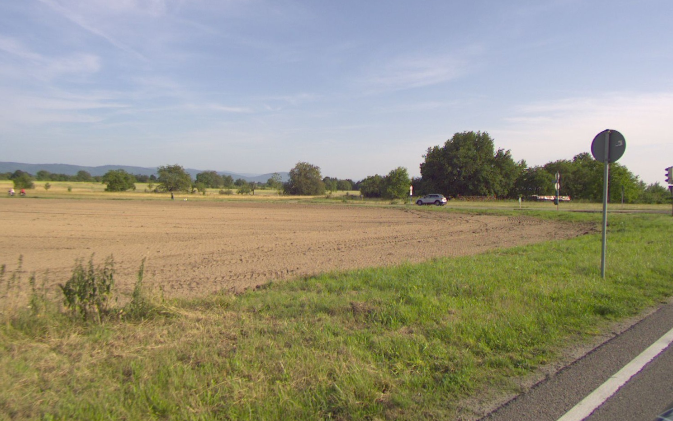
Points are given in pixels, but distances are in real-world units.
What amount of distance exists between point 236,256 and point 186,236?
676 cm

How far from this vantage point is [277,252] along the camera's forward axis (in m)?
13.5

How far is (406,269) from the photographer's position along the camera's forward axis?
33.6ft

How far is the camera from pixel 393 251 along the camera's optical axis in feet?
47.2

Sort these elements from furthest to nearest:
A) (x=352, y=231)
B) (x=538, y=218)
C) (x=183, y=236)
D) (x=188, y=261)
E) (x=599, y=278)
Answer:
(x=538, y=218) → (x=352, y=231) → (x=183, y=236) → (x=188, y=261) → (x=599, y=278)

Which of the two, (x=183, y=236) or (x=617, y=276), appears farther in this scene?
(x=183, y=236)

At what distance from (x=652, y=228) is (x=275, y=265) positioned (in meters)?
15.7

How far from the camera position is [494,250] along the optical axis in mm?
14127

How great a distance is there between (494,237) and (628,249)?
7.55m

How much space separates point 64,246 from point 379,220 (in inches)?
730

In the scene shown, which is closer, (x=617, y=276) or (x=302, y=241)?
(x=617, y=276)

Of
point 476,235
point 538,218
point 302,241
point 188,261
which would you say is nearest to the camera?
point 188,261

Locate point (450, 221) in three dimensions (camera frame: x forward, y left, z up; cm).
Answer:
(2849, -706, -63)

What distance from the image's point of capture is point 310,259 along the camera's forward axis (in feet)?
41.4

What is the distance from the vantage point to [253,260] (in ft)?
40.1

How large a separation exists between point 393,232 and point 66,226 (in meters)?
16.4

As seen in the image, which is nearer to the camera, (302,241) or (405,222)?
(302,241)

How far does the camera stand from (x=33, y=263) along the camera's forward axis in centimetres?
1151

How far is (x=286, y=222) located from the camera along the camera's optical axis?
2693 centimetres

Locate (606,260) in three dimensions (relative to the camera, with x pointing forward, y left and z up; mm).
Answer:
(9753, -5604, -990)

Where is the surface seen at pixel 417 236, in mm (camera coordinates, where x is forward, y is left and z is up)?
(18372, -3235, -1023)

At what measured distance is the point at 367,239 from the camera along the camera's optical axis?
17.4 meters

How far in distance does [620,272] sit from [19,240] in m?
19.0
